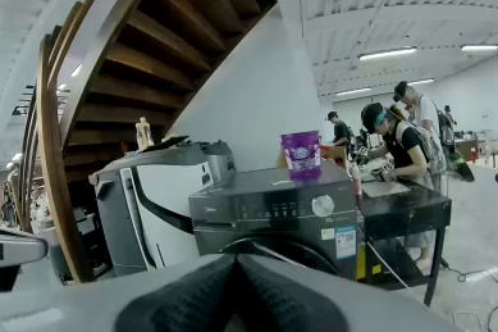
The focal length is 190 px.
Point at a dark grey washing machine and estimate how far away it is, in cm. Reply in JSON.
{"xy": [305, 222], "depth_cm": 55.9}
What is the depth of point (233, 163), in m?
1.93
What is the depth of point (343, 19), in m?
2.17
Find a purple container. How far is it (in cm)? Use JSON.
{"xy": [302, 150], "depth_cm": 72.7}
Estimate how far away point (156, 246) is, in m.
0.93
